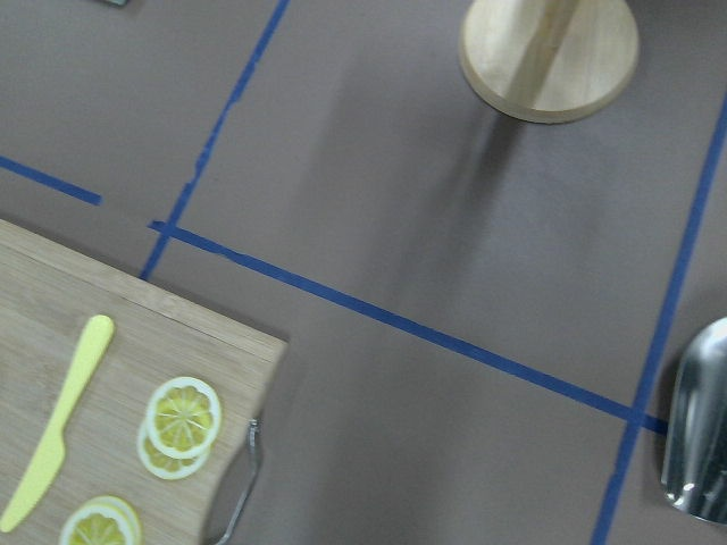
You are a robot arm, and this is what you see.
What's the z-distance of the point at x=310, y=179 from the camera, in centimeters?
Roughly 44.6 cm from the viewpoint.
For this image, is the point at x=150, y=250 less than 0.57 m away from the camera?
Yes
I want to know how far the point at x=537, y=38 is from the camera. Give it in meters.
0.437 m, roughly.
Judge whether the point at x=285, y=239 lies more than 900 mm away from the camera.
No
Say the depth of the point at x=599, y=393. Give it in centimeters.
38.3 cm.
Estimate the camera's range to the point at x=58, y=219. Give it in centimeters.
Roughly 46.4 cm.
